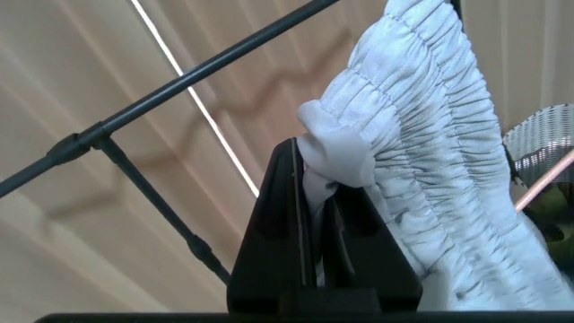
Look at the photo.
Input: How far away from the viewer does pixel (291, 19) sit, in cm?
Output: 48.5 cm
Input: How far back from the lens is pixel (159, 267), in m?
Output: 0.818 m
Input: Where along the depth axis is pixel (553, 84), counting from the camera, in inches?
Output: 45.7 in
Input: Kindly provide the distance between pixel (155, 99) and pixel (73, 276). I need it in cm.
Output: 58.9 cm
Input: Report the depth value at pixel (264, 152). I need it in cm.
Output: 79.5 cm
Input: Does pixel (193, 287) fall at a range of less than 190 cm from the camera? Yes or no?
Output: yes
